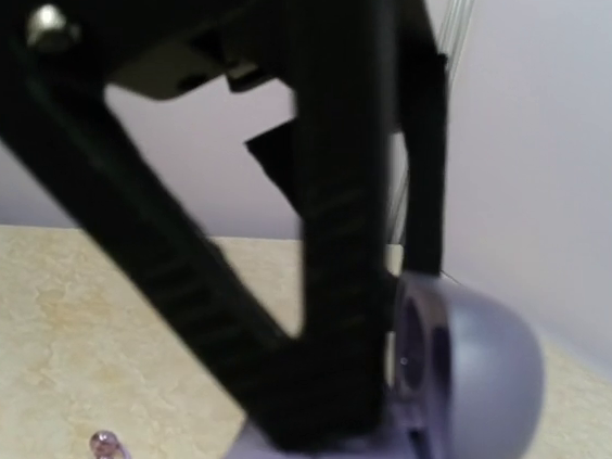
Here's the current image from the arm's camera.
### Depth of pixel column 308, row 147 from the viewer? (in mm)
Somewhere near 60 millimeters.

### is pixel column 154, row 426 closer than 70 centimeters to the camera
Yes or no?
yes

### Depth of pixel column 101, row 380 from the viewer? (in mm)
405 millimeters from the camera.

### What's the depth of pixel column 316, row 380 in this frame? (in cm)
It's roughly 6.5 centimeters from the lens.

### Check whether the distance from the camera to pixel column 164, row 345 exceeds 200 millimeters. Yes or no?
yes

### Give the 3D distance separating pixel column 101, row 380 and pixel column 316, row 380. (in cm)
Close to 38.8 centimeters.

